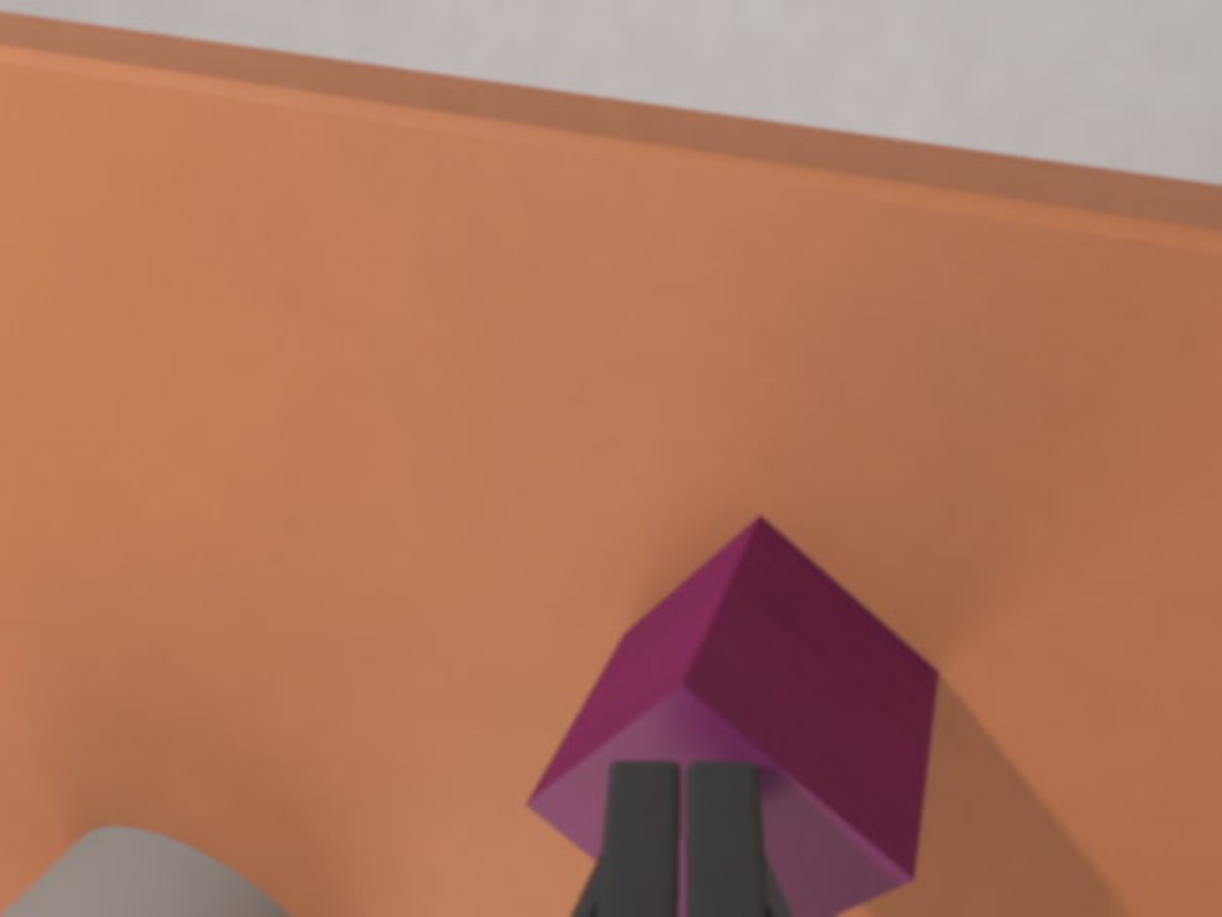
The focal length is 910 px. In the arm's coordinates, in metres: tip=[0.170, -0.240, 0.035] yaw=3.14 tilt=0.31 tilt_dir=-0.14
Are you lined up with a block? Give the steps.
Block: pixel (772, 705)
Going straight down, the gripper lands at: (694, 765)
Error right in the image ≈ 0.008 m
Error up in the image ≈ 0.005 m
Image right, in the arm's axes = (cos(yaw), sin(yaw)) = (cos(3.14), sin(3.14)) = (-1.000, 0.002)
Image up, in the arm's axes = (-sin(yaw), cos(yaw)) = (-0.002, -1.000)
Move = error right × image right + error up × image up = 0.008 × (-1.000, 0.002) + 0.005 × (-0.002, -1.000) = (-0.008, -0.005) m
New position = tip + move = (0.170, -0.240) + (-0.008, -0.005) = (0.162, -0.245) m
Length of the move = √((-0.008)² + (-0.005)²) = 0.009 m
Lined up (within 0.02 m)? 0.009 < 0.02, so yes
